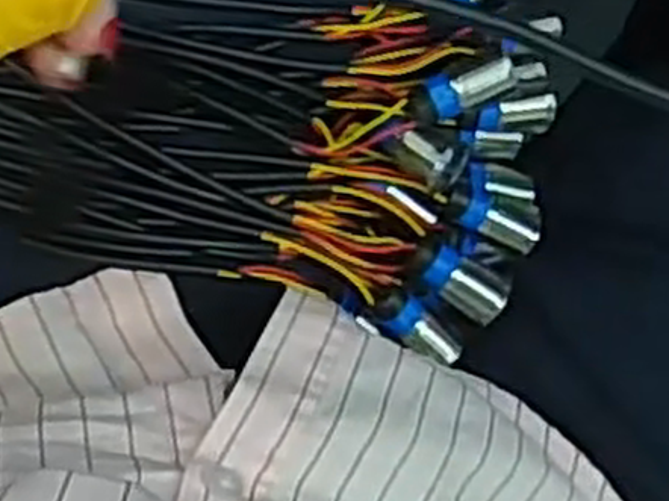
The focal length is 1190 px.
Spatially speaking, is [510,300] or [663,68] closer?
[510,300]

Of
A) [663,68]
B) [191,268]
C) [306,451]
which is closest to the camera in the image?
[306,451]

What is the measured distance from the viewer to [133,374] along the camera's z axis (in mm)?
390

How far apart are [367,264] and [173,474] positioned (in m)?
0.118

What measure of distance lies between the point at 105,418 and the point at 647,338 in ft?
0.615

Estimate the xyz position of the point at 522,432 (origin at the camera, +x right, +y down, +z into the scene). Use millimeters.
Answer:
(64, 61, 419)

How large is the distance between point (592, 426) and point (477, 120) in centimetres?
11.4

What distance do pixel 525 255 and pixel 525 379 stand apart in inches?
1.72

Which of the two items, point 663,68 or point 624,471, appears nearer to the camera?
point 624,471

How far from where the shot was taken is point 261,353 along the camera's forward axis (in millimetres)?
377

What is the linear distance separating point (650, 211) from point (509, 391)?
0.080 metres

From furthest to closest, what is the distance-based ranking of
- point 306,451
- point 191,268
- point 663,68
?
point 663,68
point 191,268
point 306,451

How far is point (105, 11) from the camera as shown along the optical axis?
0.235 m

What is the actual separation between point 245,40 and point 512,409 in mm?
158

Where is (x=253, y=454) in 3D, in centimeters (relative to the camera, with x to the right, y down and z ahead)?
(-2.4, 5.9, 35.3)

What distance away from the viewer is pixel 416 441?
1.256ft

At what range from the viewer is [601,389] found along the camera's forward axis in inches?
16.77

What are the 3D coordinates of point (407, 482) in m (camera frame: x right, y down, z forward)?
(0.022, 0.070, 0.376)

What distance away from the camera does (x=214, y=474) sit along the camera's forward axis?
0.338 m

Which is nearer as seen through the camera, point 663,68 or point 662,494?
point 662,494

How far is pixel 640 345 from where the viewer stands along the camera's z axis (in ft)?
1.381

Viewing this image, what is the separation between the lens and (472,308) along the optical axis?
0.421 m

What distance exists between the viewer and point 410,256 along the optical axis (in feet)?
1.380
